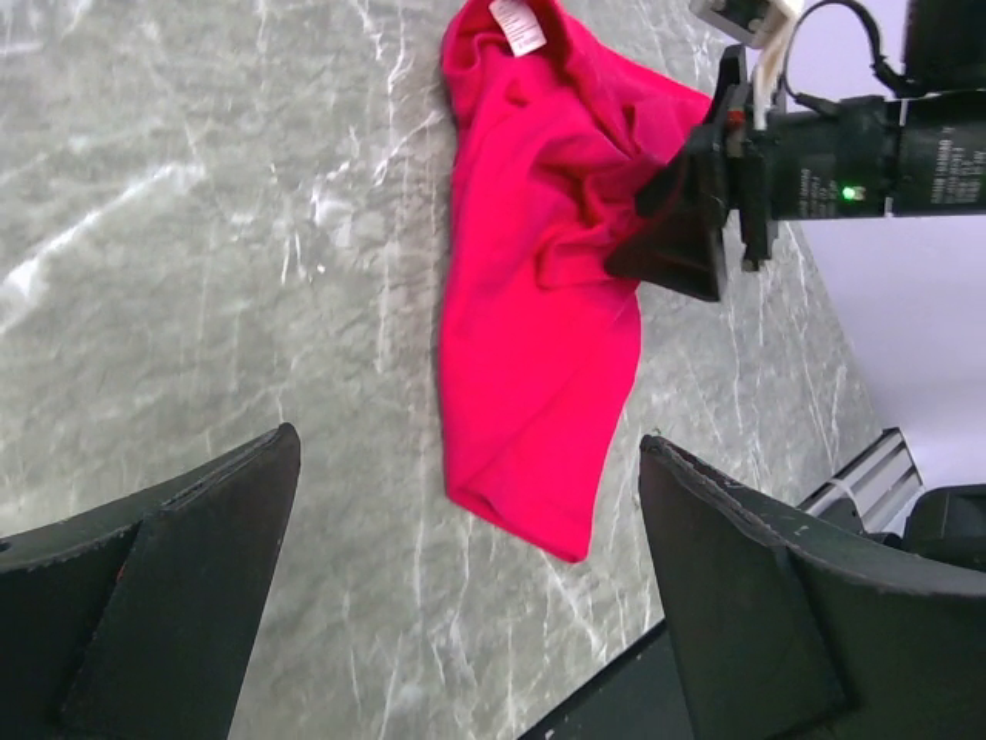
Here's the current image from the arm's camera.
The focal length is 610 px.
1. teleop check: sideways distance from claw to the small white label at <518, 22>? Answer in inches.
right: 0.8 in
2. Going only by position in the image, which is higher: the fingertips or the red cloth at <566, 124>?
the red cloth at <566, 124>
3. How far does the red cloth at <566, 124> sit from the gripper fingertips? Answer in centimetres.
approximately 27.9 cm
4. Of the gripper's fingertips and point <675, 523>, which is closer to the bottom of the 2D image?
point <675, 523>
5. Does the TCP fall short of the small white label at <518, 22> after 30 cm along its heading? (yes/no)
yes
